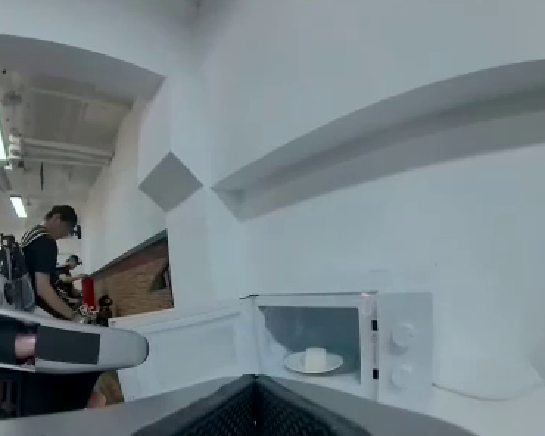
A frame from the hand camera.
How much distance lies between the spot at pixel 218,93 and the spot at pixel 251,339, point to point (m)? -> Around 1.034 m.
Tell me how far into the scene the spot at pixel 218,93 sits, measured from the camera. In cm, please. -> Somewhere near 99.0 cm.
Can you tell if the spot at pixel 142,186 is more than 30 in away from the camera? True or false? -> True.
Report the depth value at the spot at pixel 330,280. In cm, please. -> Depth: 73.3 cm.
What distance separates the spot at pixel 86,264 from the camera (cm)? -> The depth is 345.7 cm.
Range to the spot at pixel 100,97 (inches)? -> 79.2 in from the camera.
